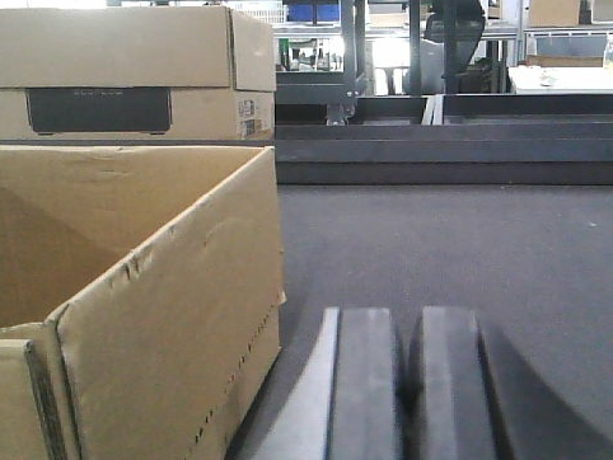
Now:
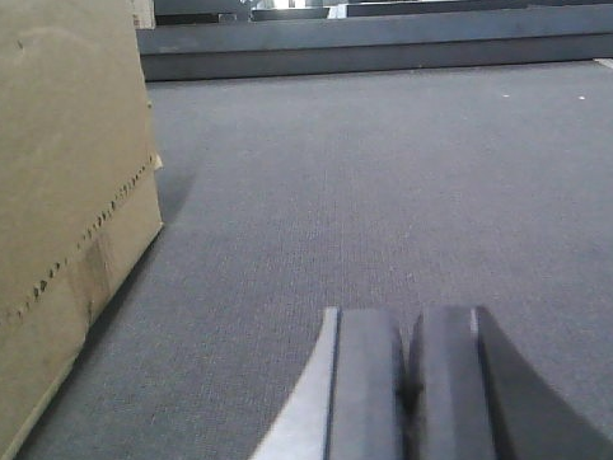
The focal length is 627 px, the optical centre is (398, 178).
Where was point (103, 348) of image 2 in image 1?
out of view
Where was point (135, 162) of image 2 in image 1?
[267, 303]
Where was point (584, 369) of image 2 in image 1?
out of view
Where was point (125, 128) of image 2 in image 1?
[263, 279]
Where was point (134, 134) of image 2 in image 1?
[268, 280]
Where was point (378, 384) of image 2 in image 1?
moved
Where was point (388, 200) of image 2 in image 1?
hidden
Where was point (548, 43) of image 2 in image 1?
out of view
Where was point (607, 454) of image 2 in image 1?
on the gripper
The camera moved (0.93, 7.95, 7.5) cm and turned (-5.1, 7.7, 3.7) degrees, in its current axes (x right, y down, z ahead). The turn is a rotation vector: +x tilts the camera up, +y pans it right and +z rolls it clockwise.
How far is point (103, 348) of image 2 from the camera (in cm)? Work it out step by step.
Same point in image 1: out of view, so can't triangulate
Depth by eye: about 36.4 cm
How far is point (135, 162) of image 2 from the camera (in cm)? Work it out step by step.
Same point in image 1: (267, 303)
Lens distortion: small
Corrected for the turn = (267, 303) rotated by (5.1, -7.7, -3.7) degrees = (185, 260)
Parallax in y = 260 - 162 = 98 px
Pixels from centre = 260 - 178 = 82 px
Depth = (focal length * move down - pixels from centre * move ahead) / parallax = (627 * 7.95 - 82 * 7.5) / 98 = (4984.65 - 615) / 98 = 4369.65 / 98 = 44.6 cm
